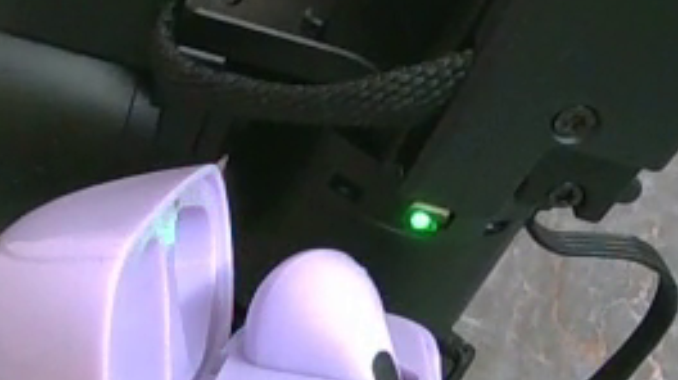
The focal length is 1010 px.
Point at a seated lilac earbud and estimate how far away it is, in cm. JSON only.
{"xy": [317, 319], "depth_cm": 8.7}
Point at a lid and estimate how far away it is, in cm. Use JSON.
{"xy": [98, 304], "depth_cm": 6.6}
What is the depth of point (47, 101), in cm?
15.5
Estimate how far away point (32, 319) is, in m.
0.07
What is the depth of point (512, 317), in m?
0.41
